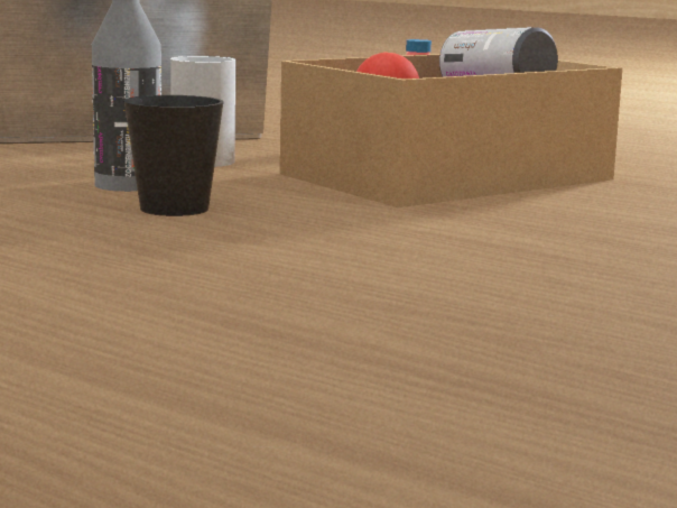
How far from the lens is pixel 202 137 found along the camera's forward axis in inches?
43.82

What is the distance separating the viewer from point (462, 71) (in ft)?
4.46

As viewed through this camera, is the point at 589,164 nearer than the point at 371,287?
No

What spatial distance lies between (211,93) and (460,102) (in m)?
0.29

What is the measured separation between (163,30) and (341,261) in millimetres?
601

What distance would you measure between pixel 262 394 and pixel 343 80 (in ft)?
1.96

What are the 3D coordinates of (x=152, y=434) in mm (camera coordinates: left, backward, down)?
(93, -632, 91)

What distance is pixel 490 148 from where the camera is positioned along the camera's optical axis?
1.25m

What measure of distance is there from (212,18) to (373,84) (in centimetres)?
36.4

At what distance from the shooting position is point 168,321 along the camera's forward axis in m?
0.82

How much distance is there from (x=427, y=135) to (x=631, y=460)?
2.026 ft

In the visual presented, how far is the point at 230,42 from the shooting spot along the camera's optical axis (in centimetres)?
150.8

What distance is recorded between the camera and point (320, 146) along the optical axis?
4.200 feet

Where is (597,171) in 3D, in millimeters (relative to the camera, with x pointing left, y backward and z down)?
(-277, -1347, -88)

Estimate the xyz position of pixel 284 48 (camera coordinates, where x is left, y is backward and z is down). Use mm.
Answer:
(125, -2899, -471)

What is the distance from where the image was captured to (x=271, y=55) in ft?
8.93

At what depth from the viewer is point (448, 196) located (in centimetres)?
122.7

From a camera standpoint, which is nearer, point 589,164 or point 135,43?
point 135,43

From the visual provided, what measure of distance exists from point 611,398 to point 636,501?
13.5cm

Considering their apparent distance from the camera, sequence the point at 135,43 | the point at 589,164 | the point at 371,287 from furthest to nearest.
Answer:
the point at 589,164
the point at 135,43
the point at 371,287

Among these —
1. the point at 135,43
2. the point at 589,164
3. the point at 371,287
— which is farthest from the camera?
the point at 589,164

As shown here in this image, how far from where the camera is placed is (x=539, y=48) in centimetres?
131.0
